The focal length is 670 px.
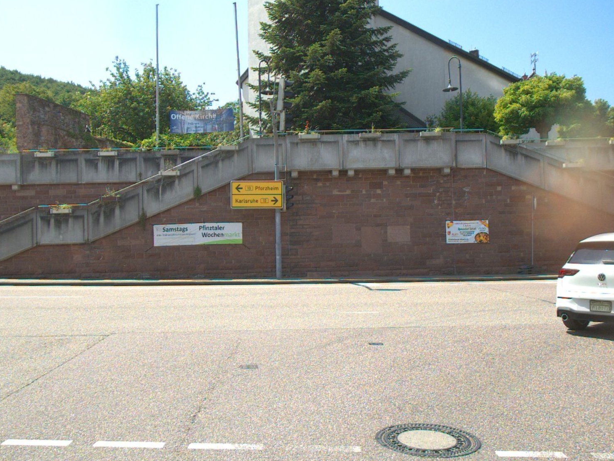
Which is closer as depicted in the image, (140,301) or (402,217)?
(140,301)

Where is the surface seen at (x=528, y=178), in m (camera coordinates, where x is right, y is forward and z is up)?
(8.78, 26.47, 1.96)

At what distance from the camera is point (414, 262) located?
2648 centimetres

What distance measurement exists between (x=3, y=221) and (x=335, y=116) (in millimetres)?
16140

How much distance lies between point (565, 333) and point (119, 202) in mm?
20020

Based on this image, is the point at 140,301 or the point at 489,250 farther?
the point at 489,250

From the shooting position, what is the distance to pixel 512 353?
8.38m

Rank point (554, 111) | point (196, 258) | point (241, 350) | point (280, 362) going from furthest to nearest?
point (554, 111) → point (196, 258) → point (241, 350) → point (280, 362)

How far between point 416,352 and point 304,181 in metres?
18.3

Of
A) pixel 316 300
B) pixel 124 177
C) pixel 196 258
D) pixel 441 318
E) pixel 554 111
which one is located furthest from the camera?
pixel 554 111

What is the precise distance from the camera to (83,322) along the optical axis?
11.6 meters

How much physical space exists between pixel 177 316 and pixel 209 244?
14.1 metres

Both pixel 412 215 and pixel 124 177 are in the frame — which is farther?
pixel 124 177

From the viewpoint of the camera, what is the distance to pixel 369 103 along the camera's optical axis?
31.6m

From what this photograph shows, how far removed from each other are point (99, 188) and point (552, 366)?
81.1 feet

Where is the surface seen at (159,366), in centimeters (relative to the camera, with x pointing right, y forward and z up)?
(-166, 753, -145)

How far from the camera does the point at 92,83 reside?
1948 inches

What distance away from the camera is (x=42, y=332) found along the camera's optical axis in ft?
34.5

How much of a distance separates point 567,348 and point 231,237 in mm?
18811

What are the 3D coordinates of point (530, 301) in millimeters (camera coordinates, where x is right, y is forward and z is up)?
(4708, 14055, -1415)

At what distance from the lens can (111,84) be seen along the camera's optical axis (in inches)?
1833

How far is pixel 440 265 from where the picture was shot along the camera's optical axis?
87.0 ft

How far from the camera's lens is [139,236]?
2636 cm
